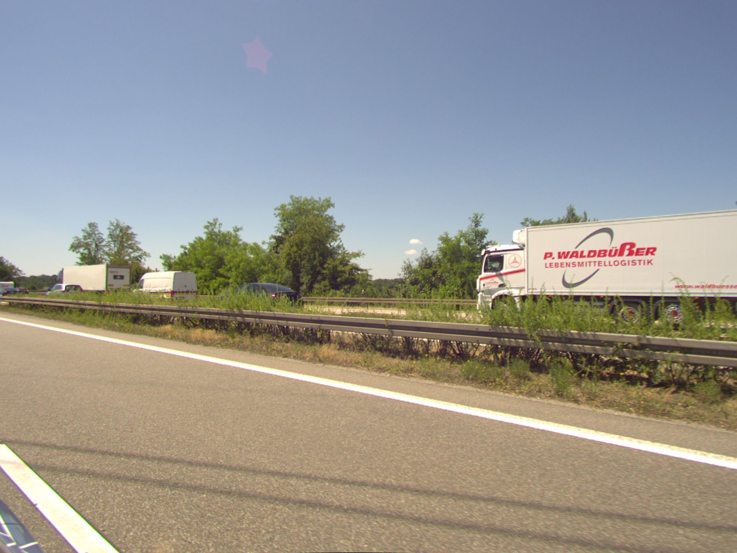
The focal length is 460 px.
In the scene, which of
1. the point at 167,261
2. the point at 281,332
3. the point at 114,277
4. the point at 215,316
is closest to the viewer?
the point at 281,332

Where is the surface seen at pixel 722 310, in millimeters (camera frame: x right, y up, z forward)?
(4565, -428, 6054)

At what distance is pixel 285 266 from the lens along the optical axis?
146ft

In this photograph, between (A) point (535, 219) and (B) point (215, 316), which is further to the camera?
(A) point (535, 219)

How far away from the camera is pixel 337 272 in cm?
4123

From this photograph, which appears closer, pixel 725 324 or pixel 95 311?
pixel 725 324

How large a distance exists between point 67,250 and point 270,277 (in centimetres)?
5345

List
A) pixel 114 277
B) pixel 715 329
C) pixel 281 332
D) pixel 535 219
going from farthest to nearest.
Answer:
pixel 114 277 > pixel 535 219 > pixel 281 332 > pixel 715 329

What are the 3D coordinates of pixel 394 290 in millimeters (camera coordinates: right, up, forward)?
(2158, -1094, 38392)

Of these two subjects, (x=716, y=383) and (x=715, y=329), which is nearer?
(x=715, y=329)

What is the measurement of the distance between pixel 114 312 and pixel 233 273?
32878 millimetres

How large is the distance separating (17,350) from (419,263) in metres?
28.6

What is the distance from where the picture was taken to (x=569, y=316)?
6.86m

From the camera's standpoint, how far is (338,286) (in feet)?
143

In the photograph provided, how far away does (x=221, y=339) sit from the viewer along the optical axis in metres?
11.6

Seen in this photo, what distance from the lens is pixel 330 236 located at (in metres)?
51.2

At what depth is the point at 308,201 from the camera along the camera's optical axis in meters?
51.5

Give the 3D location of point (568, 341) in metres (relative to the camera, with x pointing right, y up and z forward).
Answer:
(2.89, -0.91, 6.74)

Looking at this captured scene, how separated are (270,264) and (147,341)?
115 ft

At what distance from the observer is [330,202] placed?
169 ft

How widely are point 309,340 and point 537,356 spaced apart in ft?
18.4

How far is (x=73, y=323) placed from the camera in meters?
17.4

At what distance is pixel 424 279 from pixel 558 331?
27.1 meters
